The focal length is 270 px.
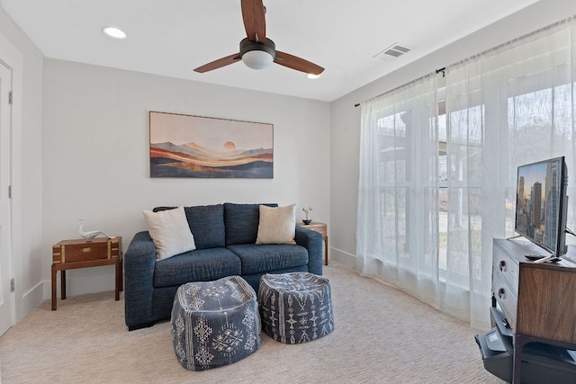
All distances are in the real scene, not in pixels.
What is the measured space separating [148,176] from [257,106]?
1718mm

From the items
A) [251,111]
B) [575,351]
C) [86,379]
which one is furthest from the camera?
[251,111]

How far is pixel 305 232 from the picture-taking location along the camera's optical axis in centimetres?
307

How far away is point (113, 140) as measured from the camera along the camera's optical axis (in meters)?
3.09

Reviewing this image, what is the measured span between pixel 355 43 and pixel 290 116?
5.42 feet

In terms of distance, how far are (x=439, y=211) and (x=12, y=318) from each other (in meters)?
3.87

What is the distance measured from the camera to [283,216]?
318 cm

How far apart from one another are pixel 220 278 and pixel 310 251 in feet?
3.27

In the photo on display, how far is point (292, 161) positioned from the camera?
409cm

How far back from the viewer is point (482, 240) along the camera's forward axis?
2219mm

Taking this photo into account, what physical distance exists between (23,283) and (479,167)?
4177 mm

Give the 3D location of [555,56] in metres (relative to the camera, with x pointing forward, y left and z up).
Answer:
(1.83, -1.82, 0.92)

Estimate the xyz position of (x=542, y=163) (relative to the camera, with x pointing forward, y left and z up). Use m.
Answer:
(1.49, -1.40, 0.16)

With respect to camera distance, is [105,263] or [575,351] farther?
[105,263]

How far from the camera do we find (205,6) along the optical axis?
2014 mm

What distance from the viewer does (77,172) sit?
2949mm

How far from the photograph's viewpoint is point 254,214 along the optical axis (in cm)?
332

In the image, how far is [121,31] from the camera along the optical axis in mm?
2336

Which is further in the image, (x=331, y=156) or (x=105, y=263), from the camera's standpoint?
(x=331, y=156)

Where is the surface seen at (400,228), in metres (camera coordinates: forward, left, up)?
(3.04, -1.27, -0.42)

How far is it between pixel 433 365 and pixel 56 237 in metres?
3.65

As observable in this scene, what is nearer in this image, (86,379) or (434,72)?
(86,379)

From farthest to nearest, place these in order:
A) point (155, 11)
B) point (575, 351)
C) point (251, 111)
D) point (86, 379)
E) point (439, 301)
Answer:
1. point (251, 111)
2. point (439, 301)
3. point (155, 11)
4. point (86, 379)
5. point (575, 351)
